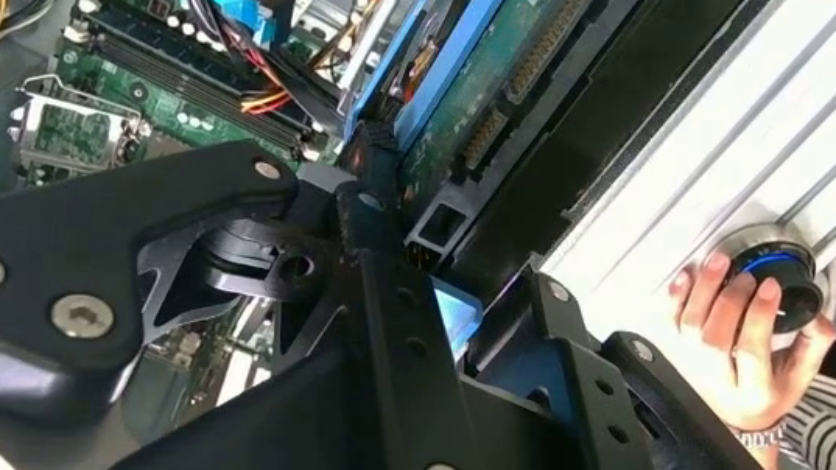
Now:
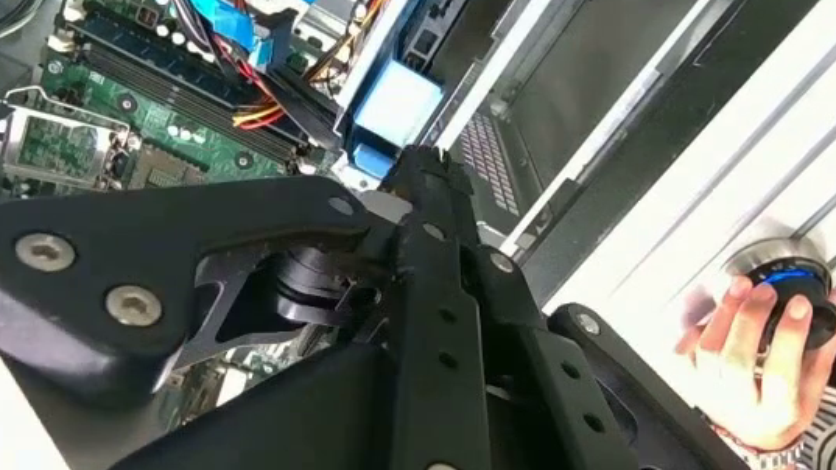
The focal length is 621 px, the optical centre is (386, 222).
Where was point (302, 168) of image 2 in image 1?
[306, 153]
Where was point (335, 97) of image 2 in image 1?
[337, 83]
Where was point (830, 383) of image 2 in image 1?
[821, 371]
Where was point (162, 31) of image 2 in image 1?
[173, 22]
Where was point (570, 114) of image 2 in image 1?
hidden
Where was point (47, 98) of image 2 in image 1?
[62, 86]
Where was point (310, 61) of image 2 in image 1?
[314, 50]
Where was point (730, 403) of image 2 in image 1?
[713, 384]
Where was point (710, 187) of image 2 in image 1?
[698, 173]
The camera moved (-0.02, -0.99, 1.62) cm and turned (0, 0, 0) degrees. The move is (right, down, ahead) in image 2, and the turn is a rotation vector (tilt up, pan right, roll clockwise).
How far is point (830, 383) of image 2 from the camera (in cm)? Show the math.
In image 1: (821, 371)
Lens distortion: small
Without the rotation = (821, 371) rotated by (0, 0, 0) degrees = (821, 371)
Disparity in y = 371 − 383 = -12 px
Pixels from centre = 371 − 222 = 149 px
Depth = (focal length × move down − pixels from centre × move ahead) ÷ disparity = (621 × (-0.99) − 149 × 1.62) ÷ (-12) = (-614.79 − 241.38) ÷ (-12) = -856.17 ÷ (-12) = 71.3 cm
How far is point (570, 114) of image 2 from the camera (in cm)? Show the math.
In image 1: hidden, so can't triangulate
Depth ≈ 28.5 cm
